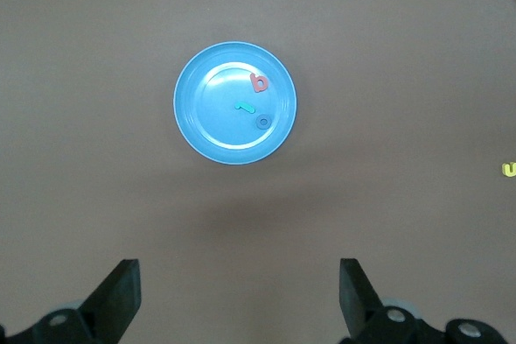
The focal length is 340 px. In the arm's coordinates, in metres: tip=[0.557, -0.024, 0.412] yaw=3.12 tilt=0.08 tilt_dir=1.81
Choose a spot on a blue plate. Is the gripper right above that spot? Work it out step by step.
Blue plate: at (235, 96)
Going straight down, the gripper lands at: (251, 134)
Offset right in the picture ≈ -0.025 m
Offset up in the picture ≈ 0.063 m
Picture right, in the arm's axes = (cos(yaw), sin(yaw)) = (cos(3.12), sin(3.12)) = (-1.000, 0.022)
Picture up, in the arm's axes = (-sin(yaw), cos(yaw)) = (-0.022, -1.000)
Move = offset right × picture right + offset up × picture up = -0.025 × (-1.000, 0.022) + 0.063 × (-0.022, -1.000) = (0.024, -0.064) m
Target = tip + move = (0.557, -0.024) + (0.024, -0.064) = (0.581, -0.088) m
Length of the move = √(0.024² + (-0.064)²) = 0.068 m
Lined up (within 0.02 m)? 0.068 ≥ 0.02, so no
